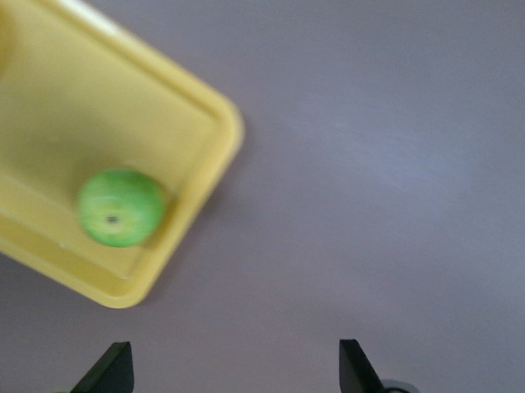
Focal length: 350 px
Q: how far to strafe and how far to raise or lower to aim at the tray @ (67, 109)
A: Move 185 millimetres to the left and 150 millimetres up to align with the tray @ (67, 109).
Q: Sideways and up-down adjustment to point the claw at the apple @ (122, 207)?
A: Correction is 111 millimetres to the left and 52 millimetres up.
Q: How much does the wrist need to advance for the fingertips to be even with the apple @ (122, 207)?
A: Approximately 160 millimetres.
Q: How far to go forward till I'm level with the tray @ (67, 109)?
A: Approx. 217 millimetres.
